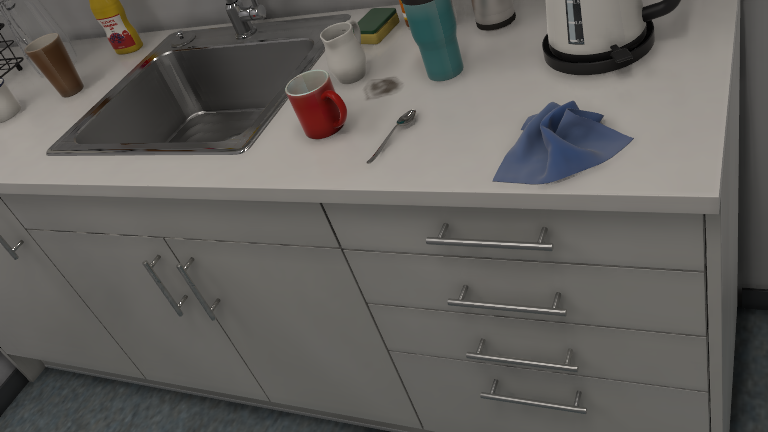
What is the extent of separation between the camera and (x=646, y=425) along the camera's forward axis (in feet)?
4.445

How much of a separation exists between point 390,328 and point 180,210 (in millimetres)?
469

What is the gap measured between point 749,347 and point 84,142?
63.54 inches

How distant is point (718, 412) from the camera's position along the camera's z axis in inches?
49.35

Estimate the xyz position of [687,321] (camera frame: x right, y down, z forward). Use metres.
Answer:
(0.467, 0.162, 1.130)

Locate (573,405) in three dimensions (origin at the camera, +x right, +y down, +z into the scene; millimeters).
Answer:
(345, 345, 1339)

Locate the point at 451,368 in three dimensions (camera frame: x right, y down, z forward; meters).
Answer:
(0.134, 0.303, 1.461)

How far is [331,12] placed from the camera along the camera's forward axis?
169.1 centimetres

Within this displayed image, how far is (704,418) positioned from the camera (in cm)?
127.9

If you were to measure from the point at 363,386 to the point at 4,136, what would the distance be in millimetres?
1010

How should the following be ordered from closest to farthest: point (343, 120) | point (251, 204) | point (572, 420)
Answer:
1. point (343, 120)
2. point (251, 204)
3. point (572, 420)

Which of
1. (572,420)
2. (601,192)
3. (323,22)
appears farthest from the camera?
(323,22)

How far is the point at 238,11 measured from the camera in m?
1.684

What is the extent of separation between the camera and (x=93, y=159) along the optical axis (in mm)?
1482

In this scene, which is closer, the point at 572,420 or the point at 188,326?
the point at 572,420

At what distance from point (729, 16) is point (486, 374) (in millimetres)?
767

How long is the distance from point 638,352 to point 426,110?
53.8 cm

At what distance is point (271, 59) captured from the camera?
169.3cm

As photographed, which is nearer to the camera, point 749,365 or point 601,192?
point 601,192

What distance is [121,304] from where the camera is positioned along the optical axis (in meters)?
1.801

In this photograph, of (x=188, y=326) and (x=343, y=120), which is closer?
(x=343, y=120)

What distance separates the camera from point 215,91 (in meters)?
1.827

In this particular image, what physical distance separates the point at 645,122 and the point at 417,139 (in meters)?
0.350
